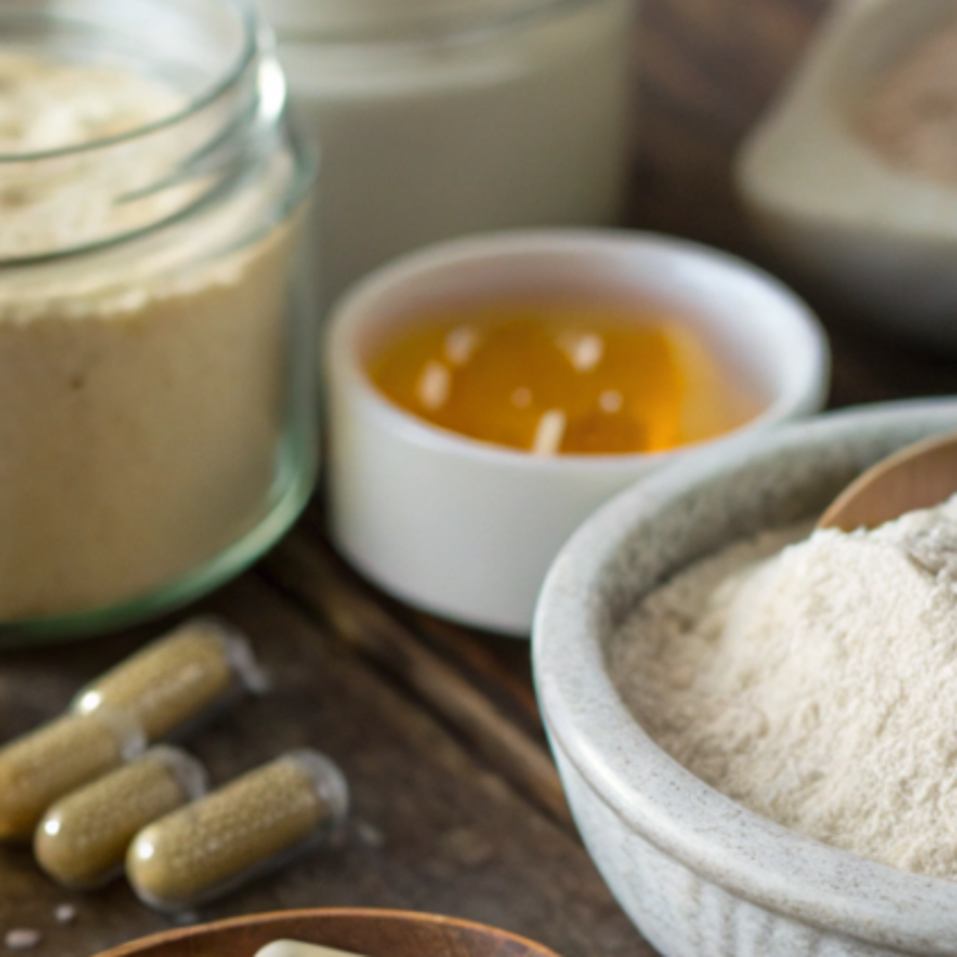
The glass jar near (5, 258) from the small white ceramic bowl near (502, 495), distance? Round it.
About 6cm, straight-line.
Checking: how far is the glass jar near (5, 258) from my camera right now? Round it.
That's 39cm.
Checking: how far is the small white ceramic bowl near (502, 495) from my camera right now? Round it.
40cm from the camera.
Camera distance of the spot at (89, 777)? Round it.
Approximately 39cm.
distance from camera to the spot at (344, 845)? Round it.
About 39cm.
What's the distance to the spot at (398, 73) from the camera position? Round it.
Depth: 44cm.
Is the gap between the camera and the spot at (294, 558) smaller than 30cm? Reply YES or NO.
NO
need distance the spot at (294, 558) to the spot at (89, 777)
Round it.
Roughly 6cm.
